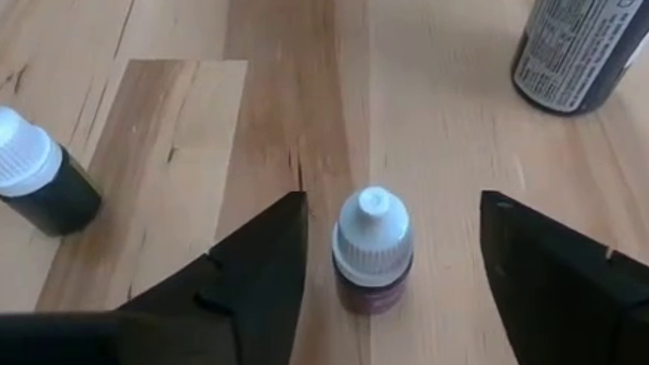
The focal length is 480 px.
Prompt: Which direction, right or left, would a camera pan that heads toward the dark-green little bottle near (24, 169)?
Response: Left.

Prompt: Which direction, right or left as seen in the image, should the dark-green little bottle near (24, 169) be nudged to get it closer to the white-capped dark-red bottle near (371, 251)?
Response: Right.

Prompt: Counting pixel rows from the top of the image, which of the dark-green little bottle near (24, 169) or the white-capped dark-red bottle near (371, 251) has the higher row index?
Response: The white-capped dark-red bottle.

